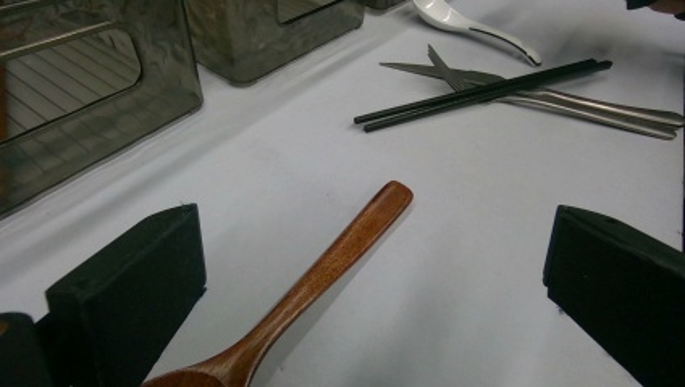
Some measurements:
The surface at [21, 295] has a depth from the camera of 132 millimetres.
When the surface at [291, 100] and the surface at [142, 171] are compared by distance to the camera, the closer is the surface at [142, 171].
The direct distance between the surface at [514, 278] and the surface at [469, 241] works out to 26 millimetres.
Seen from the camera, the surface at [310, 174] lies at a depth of 190 millimetres.
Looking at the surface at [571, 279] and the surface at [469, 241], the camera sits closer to the surface at [571, 279].
